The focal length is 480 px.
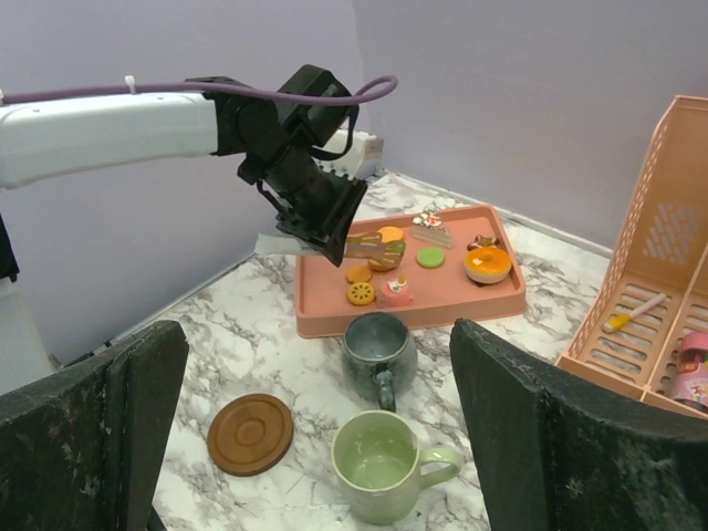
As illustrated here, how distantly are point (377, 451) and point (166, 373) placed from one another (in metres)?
0.438

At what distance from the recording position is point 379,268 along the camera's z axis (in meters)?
0.761

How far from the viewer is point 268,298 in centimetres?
78.9

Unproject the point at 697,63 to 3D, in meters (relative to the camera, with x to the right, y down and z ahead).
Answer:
(0.393, -0.231, 0.564)

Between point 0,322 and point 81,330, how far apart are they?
0.415m

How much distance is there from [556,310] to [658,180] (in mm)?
209

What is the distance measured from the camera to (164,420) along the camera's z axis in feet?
0.420

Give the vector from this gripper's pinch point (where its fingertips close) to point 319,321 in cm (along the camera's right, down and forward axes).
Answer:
(-3.9, 6.1, 54.4)

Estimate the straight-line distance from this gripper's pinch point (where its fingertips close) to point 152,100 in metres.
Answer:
0.311

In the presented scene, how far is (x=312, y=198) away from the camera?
1.772ft

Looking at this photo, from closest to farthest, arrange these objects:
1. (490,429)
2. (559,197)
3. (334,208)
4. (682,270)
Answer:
1. (490,429)
2. (334,208)
3. (682,270)
4. (559,197)

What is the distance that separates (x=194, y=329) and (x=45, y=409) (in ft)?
2.339

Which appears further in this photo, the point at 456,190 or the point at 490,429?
the point at 456,190

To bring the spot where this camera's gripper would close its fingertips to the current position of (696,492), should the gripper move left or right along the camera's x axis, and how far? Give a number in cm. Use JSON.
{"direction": "right", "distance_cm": 4.9}

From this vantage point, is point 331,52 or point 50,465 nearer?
point 50,465

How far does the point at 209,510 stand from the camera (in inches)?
20.97

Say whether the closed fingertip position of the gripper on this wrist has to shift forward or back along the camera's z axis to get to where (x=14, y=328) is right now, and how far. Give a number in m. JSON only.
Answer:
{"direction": "forward", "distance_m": 0.240}

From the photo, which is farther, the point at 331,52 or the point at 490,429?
the point at 331,52

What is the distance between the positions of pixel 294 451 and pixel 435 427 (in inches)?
6.75

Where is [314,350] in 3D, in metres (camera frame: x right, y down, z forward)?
(-0.057, 0.122, 0.693)

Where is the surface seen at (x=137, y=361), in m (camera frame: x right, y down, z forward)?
(-0.051, 0.023, 0.111)

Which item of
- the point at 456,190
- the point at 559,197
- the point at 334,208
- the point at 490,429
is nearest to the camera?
the point at 490,429

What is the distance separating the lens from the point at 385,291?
69.8 centimetres

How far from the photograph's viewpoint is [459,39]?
76.4cm

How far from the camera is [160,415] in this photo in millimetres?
125

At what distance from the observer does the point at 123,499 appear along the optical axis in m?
0.102

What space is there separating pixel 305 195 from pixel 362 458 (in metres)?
0.295
